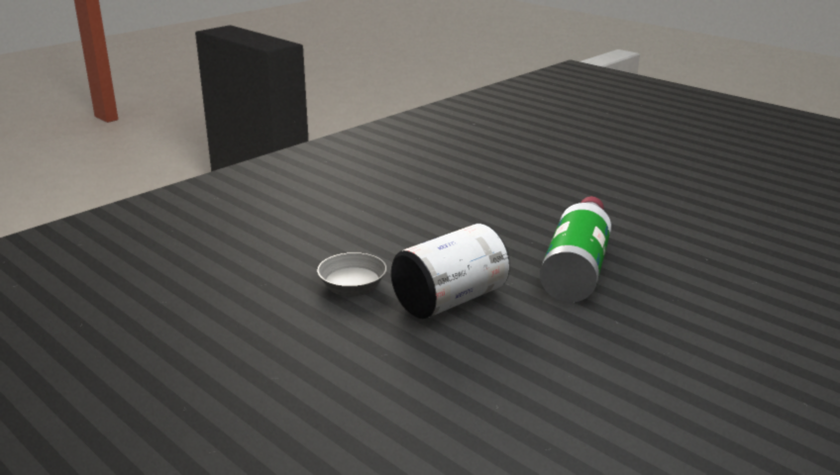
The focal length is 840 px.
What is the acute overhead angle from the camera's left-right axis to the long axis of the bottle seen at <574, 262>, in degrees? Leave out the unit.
72
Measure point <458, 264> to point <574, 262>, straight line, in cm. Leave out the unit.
13
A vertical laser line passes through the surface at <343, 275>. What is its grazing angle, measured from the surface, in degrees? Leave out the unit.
90
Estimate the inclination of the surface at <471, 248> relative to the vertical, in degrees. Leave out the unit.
57
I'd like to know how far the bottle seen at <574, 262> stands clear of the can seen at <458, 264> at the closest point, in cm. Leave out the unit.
3
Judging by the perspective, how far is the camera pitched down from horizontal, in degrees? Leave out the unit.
27
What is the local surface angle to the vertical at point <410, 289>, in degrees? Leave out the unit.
0
